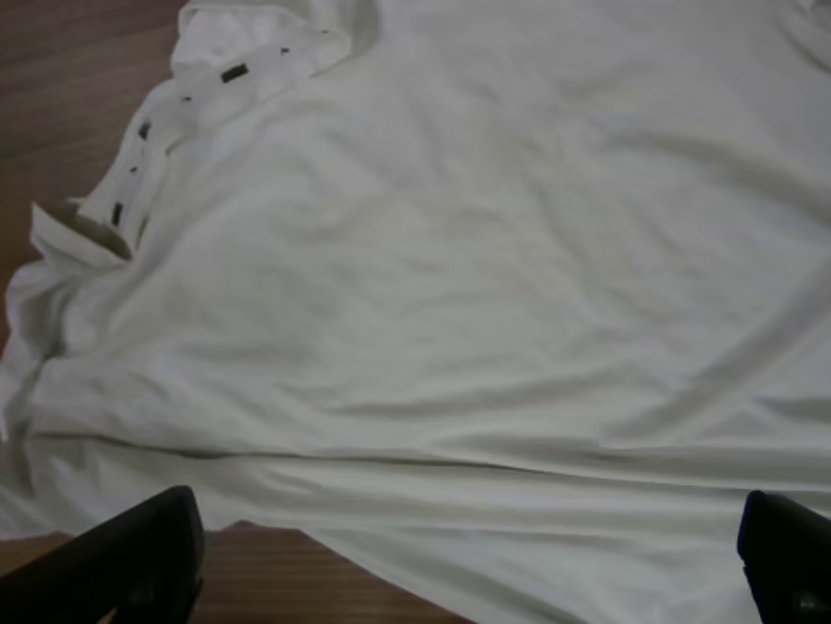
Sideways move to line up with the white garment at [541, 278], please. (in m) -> 0.029 m right.
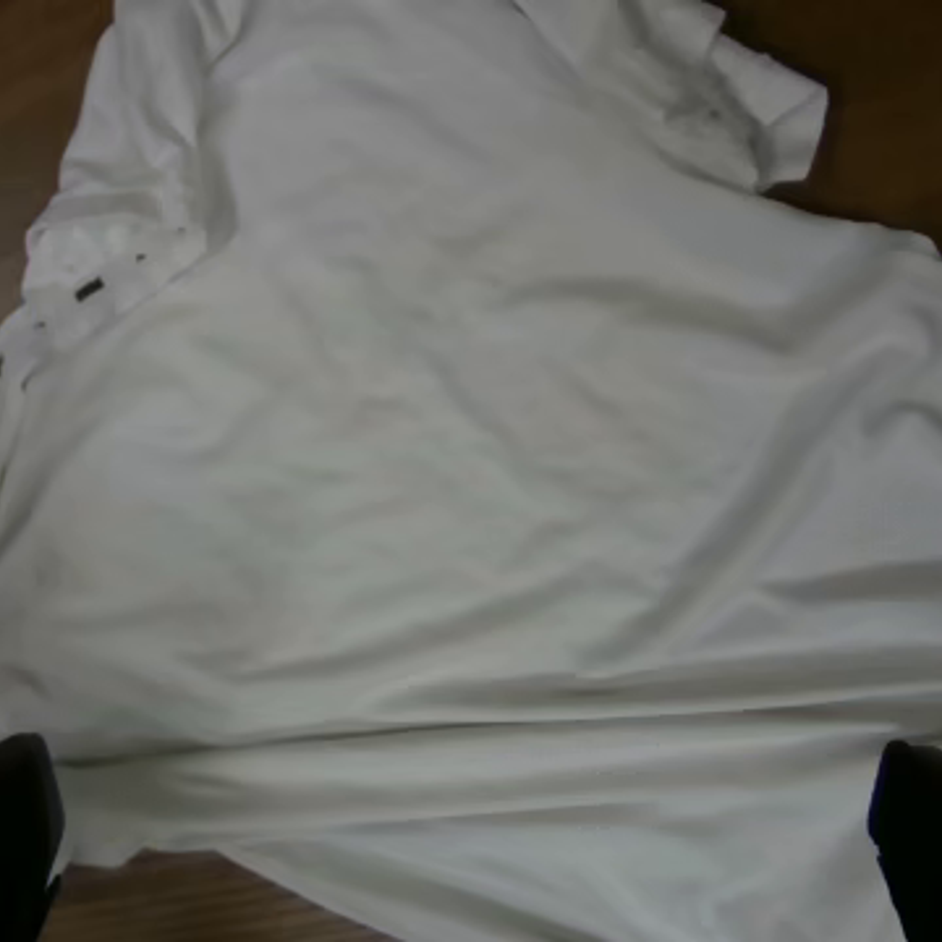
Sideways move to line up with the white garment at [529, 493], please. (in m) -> 0.018 m right.
